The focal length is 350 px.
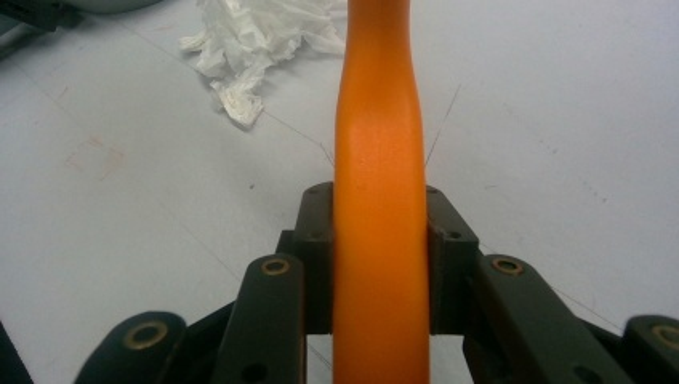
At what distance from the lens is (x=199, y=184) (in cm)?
22.3

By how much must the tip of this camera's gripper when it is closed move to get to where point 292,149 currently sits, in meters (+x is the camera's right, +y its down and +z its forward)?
(-0.038, -0.036, 0.111)

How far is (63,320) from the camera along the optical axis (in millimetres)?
196

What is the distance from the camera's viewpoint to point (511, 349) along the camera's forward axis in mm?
54

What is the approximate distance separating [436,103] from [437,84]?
0.65 inches

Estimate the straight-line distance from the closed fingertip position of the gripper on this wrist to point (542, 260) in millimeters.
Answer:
107

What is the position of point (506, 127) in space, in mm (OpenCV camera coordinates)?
(99, -39, 204)

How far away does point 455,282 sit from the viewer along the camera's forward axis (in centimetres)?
7.7

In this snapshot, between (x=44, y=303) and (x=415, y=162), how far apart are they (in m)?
0.237

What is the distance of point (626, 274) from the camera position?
15.7 cm

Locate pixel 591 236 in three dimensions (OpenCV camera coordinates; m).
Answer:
(0.123, 0.021, 0.167)

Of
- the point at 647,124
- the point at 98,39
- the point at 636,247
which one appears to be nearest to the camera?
the point at 636,247

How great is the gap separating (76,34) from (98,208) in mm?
216

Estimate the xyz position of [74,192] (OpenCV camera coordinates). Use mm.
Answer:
(-183, 0, 240)

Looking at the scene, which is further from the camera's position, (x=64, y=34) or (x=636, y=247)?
(x=64, y=34)

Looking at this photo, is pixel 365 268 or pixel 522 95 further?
pixel 522 95

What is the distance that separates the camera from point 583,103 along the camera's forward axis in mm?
202

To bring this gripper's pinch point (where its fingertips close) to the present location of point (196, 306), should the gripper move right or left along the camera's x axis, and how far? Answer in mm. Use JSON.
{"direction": "left", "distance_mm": 85}

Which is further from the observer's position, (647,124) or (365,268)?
(647,124)

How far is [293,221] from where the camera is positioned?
199 millimetres

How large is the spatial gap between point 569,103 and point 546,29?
6.6 centimetres

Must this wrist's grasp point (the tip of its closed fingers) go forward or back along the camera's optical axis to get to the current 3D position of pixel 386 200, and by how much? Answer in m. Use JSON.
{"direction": "back", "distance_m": 0.028}

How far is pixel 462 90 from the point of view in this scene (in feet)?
0.729

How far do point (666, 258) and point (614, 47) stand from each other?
0.138m

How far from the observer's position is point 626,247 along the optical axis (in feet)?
0.531

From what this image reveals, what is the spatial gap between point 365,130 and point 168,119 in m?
0.217

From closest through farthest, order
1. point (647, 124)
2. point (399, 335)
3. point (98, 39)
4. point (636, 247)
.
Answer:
1. point (399, 335)
2. point (636, 247)
3. point (647, 124)
4. point (98, 39)
